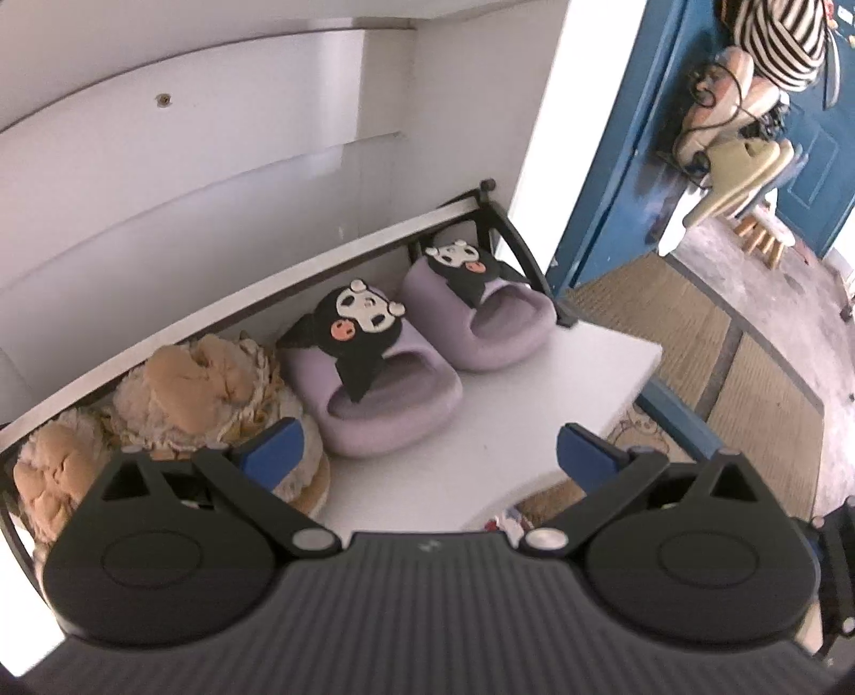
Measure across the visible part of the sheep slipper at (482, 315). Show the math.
True span: about 10.9 cm
Endpoints: (416, 262), (529, 354)
Span in the image = sqrt((529 - 416)^2 + (354 - 262)^2) = 146 px
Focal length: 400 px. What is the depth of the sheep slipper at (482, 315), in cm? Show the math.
Depth = focal length * true span / span in the image = 400 * 10.9 / 146 = 29.9 cm
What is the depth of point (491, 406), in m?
0.255
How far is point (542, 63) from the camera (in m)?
0.231
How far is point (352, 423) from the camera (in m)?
0.208
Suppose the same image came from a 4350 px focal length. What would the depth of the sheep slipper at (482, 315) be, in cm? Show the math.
Depth = focal length * true span / span in the image = 4350 * 10.9 / 146 = 324.8 cm
